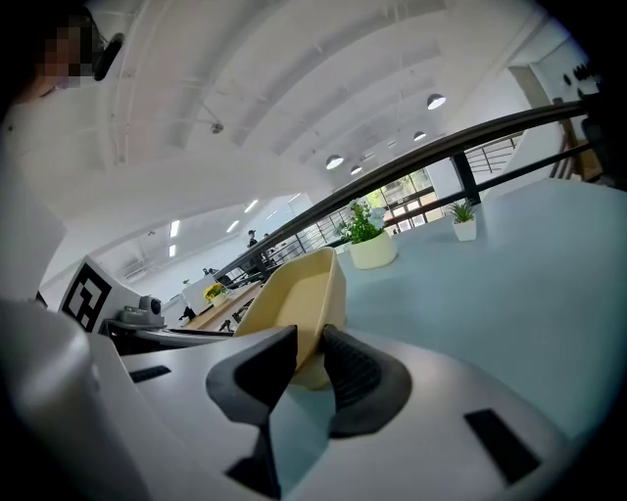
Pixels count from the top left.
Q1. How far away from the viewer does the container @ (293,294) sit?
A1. Its depth is about 20 centimeters.

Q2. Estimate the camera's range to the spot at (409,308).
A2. That's 19 centimeters.

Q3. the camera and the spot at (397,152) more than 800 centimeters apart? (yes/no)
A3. no

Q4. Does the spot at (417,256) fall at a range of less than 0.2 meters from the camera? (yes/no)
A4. no

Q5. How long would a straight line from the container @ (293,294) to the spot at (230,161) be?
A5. About 370 centimeters apart.

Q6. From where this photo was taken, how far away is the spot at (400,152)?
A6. 447 centimeters or so.

